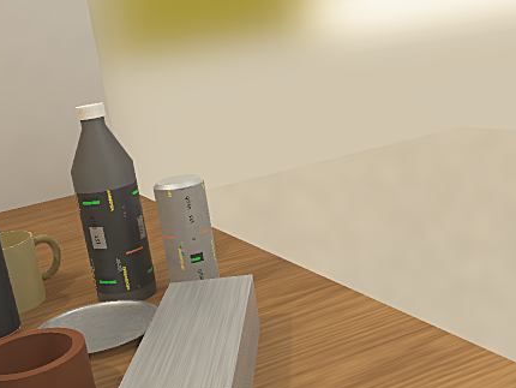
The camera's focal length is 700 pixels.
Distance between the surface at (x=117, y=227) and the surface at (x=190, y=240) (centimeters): 9.0
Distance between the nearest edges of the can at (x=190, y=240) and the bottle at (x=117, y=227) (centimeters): 3.6
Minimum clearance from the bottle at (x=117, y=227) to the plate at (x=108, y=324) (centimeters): 0.5
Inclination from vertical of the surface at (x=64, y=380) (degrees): 0
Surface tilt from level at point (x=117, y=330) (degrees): 0
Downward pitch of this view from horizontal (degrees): 13
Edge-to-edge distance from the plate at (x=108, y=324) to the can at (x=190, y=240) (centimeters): 2.4
